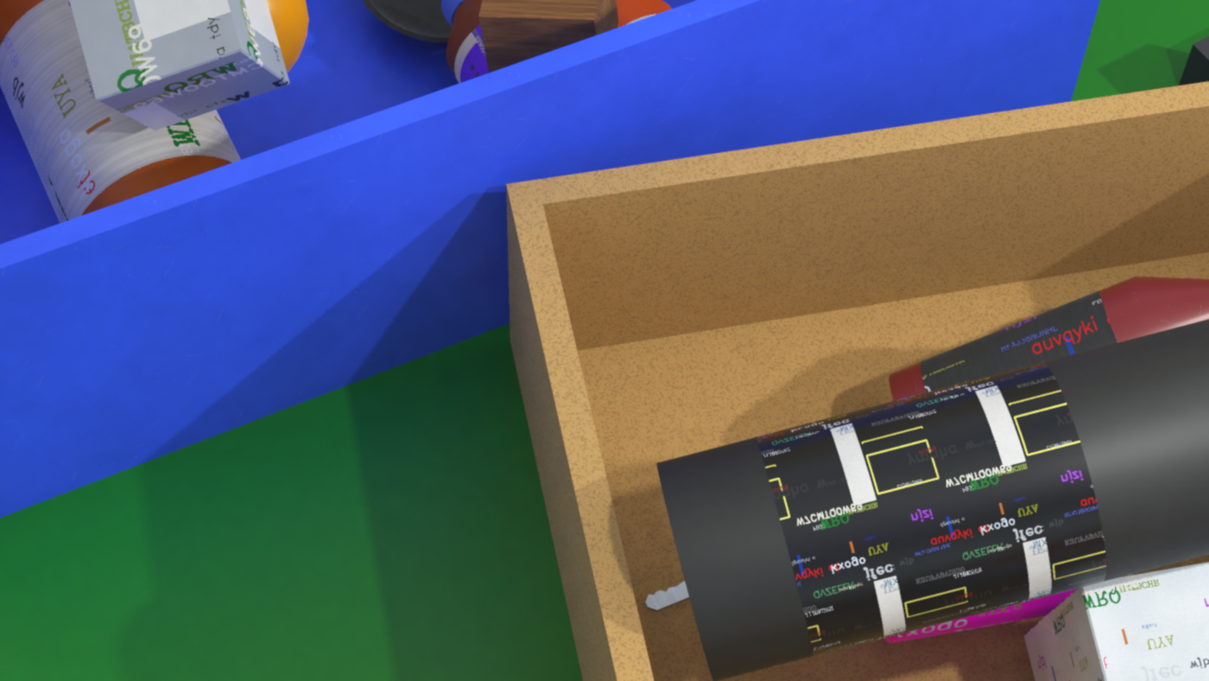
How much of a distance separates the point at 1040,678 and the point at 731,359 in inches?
8.41

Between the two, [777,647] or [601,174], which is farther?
[601,174]

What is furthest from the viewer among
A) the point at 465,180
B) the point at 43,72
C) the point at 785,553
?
the point at 43,72

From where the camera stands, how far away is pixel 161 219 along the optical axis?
920 millimetres

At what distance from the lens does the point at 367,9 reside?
3.941ft

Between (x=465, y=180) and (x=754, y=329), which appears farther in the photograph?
(x=754, y=329)

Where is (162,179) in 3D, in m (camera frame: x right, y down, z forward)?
(-0.196, -0.072, 1.025)

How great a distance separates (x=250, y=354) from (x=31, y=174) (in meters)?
0.19

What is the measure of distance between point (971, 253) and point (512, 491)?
0.24 metres

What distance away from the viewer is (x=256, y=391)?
104.5cm

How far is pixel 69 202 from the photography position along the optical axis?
1044mm

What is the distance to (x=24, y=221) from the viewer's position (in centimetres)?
112.0

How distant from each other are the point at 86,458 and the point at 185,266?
12.6 cm

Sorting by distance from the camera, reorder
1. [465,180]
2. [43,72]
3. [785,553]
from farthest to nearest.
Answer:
1. [43,72]
2. [465,180]
3. [785,553]

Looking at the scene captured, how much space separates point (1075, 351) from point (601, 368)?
0.734 ft

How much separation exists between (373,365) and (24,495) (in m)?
0.17

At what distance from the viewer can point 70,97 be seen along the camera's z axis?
1.06 meters

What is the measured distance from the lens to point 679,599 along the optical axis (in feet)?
3.31

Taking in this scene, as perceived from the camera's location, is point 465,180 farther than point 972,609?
Yes

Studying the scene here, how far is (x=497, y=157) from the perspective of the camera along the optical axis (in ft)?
3.25

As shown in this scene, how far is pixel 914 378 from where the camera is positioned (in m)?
1.01

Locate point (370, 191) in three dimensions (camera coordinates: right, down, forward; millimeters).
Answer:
(-98, -63, 967)

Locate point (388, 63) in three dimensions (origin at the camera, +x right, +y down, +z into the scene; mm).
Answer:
(-111, -142, 1181)
